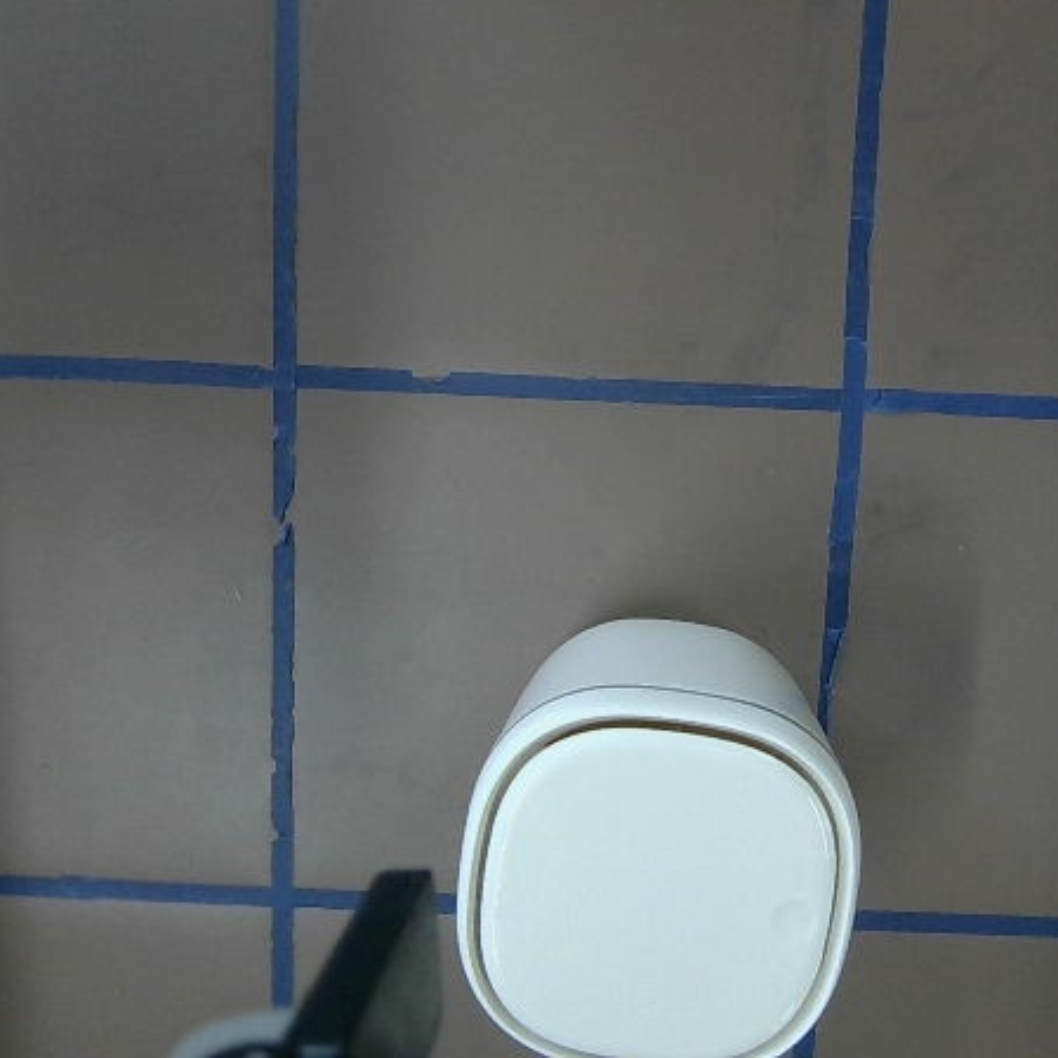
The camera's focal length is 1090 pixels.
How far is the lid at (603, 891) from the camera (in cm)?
35.0
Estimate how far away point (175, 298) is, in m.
0.46
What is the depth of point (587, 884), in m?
0.35
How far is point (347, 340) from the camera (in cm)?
46.0
